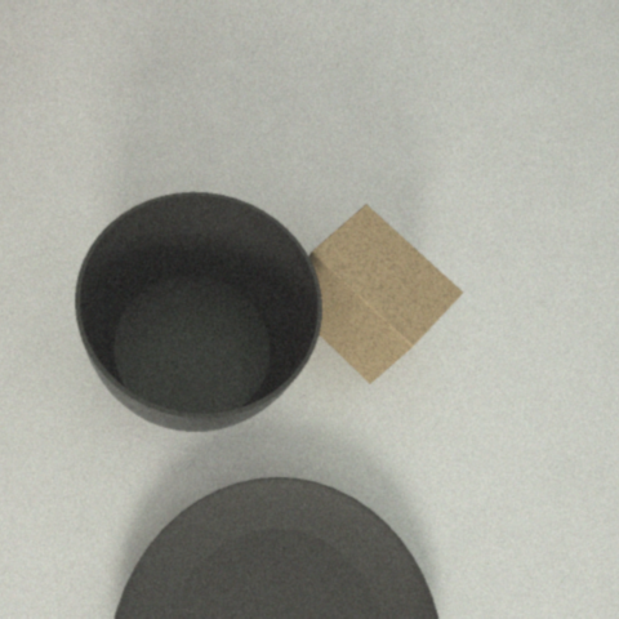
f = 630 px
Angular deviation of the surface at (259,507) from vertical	70 degrees
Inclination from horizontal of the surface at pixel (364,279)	0 degrees
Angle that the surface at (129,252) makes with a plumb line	7 degrees
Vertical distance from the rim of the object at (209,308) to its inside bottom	7.6 centimeters
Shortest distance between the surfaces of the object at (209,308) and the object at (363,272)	0.8 centimeters
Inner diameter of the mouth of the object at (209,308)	12.1 centimeters
